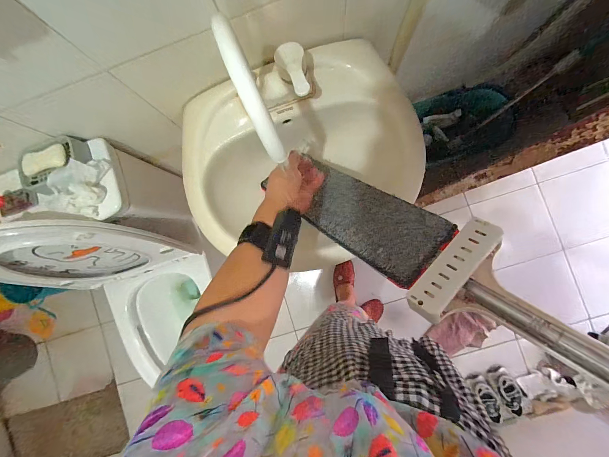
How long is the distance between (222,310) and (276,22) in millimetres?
471

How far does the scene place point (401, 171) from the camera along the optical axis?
1.825ft

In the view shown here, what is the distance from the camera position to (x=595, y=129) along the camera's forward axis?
0.369m

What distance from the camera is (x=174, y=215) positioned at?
30.99 inches

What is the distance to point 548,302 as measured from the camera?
1104 mm

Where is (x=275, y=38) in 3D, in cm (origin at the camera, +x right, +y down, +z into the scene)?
(-5.1, -33.7, 49.3)

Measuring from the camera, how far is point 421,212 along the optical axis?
44.6 centimetres

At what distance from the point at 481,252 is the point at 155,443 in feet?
1.251

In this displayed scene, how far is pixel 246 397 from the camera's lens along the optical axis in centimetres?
21.9

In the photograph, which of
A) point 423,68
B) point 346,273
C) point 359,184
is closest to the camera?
point 359,184

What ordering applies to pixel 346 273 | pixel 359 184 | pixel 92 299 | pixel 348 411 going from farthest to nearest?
pixel 92 299 → pixel 346 273 → pixel 359 184 → pixel 348 411

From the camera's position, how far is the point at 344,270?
46.84 inches

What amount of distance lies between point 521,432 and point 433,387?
109.7 centimetres

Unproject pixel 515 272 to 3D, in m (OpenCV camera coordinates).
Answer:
(0.879, 0.184, 1.163)

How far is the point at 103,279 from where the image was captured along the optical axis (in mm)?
883

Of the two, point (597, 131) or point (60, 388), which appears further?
point (60, 388)

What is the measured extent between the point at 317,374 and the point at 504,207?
1.141 m

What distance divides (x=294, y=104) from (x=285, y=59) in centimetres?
9.4

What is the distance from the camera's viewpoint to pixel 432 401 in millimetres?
318

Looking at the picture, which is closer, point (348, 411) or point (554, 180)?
point (348, 411)

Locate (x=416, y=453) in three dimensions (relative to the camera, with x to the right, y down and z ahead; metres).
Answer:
(0.080, 0.161, 0.200)

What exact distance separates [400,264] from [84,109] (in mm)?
628

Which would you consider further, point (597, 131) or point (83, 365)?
point (83, 365)
